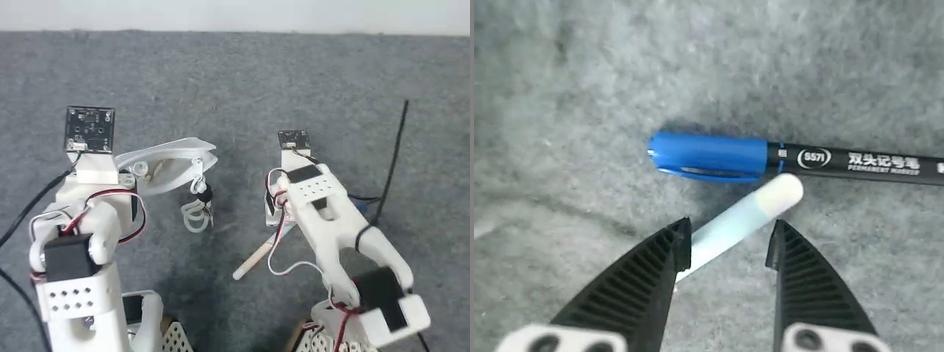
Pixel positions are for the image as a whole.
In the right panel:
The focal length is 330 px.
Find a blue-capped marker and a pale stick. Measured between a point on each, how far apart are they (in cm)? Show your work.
Blue-capped marker: at (716, 155), depth: about 11.9 cm
Pale stick: at (757, 209), depth: about 12.1 cm
Difference in the image plane: about 2.4 cm
Depth difference = 12.1 - 11.9 = 0.2 cm
Distance = sqrt(difference in the image plane^2 + depth difference^2) = sqrt(2.4^2 + 0.2^2) = 2.4 cm
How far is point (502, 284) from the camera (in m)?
0.149
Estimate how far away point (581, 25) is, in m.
0.106
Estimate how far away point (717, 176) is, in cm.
12.4
